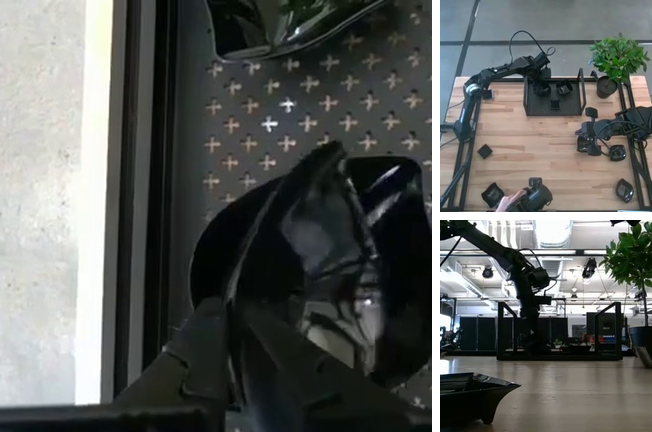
For alignment with the rounded plate at (400,284), the direction of travel is right.
The depth of the rounded plate at (400,284) is 0.13 meters.
